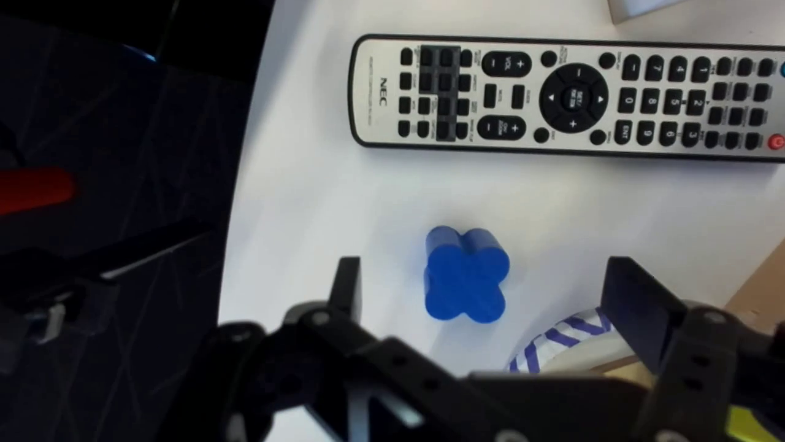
- To grasp the blue block at (467,269), what opening width is needed? Use millimetres.
= 35
- Looking at this photo, what's the depth of the blue block at (467,269)? Use millimetres.
= 198
